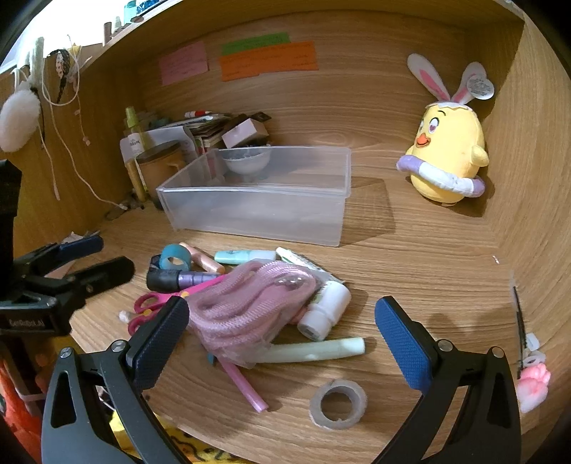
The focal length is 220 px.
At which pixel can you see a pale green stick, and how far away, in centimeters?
(314, 351), 15.3 centimeters

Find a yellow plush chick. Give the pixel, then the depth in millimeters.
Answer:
(448, 157), 233 millimeters

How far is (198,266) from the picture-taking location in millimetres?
257

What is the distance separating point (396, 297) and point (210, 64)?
546 mm

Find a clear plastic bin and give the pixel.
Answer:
(257, 214)

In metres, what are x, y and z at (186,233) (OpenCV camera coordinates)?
(-0.144, -0.006, 0.314)

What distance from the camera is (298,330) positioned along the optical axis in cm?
18.1

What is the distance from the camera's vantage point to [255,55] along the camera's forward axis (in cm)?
33.3

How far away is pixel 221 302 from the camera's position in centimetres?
16.2

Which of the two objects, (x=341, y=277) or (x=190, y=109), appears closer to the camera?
(x=341, y=277)

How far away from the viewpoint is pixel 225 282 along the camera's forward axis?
18.2cm

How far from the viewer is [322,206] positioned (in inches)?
8.92

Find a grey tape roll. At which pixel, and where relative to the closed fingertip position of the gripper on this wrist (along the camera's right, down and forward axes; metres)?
(337, 403), offset (0.041, 0.087, -0.003)

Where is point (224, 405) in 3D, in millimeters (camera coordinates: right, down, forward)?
(-44, 131, 131)

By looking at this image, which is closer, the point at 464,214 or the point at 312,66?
the point at 464,214

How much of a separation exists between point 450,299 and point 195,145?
0.461 meters

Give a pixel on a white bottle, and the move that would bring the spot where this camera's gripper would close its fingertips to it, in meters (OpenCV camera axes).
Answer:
(323, 310), offset (0.033, 0.021, 0.038)

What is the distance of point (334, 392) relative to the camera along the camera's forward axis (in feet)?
0.439

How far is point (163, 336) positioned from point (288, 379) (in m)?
0.114

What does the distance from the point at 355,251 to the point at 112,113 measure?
601 millimetres

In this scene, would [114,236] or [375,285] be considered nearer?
[375,285]

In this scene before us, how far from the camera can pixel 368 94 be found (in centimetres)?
33.4
